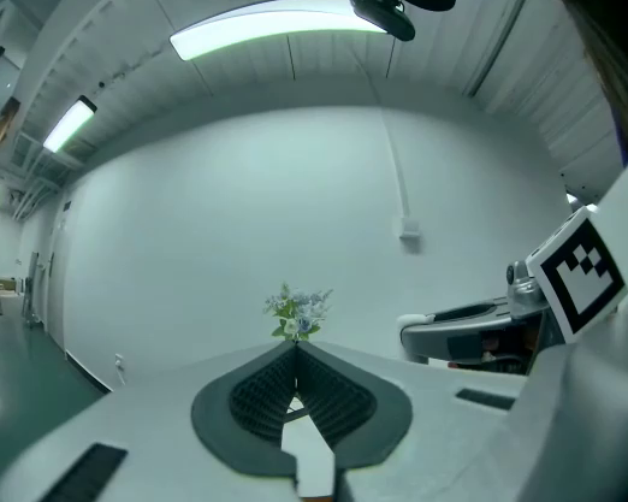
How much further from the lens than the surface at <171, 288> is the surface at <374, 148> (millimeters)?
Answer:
127
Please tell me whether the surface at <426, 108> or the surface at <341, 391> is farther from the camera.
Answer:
surface at <426, 108>
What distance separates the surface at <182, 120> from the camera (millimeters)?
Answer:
1073
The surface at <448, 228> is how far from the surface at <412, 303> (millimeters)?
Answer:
430
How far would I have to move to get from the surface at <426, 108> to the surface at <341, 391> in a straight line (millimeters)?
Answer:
1611
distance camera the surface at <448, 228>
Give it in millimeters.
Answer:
832
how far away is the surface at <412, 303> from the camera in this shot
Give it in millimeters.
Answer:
765
